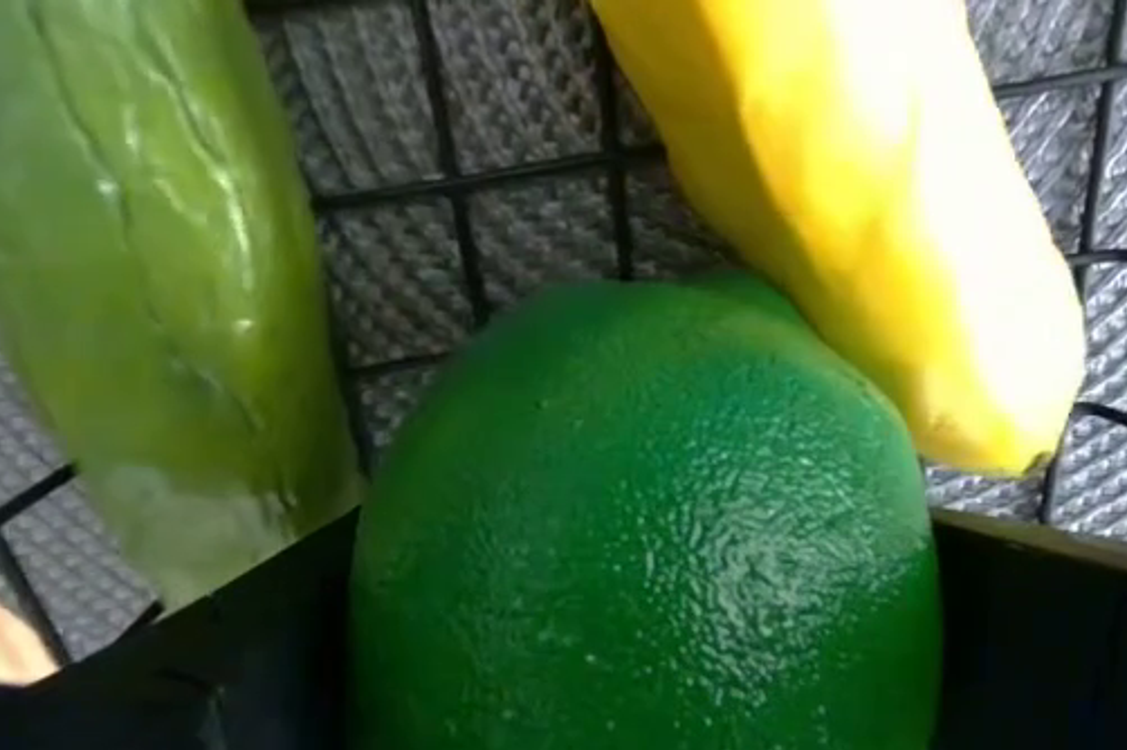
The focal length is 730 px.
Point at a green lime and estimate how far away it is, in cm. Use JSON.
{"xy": [640, 551], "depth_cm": 6.7}
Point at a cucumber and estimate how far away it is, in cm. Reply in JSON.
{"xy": [115, 270], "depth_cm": 9.1}
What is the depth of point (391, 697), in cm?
7.0
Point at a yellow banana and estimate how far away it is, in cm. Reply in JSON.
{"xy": [836, 191], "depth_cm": 8.3}
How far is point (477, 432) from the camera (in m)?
0.073
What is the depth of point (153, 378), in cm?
9.8
